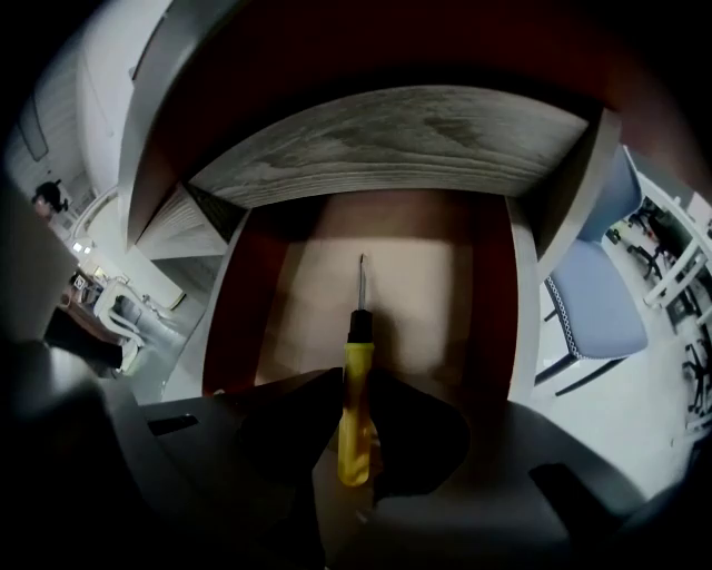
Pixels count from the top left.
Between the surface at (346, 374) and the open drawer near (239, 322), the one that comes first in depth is the surface at (346, 374).
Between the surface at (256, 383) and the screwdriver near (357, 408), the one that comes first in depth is the screwdriver near (357, 408).
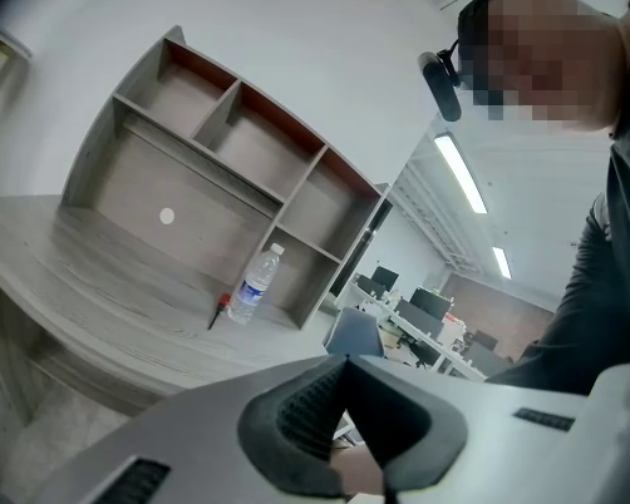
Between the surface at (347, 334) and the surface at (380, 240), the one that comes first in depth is the surface at (347, 334).
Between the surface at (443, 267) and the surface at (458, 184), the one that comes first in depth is the surface at (458, 184).
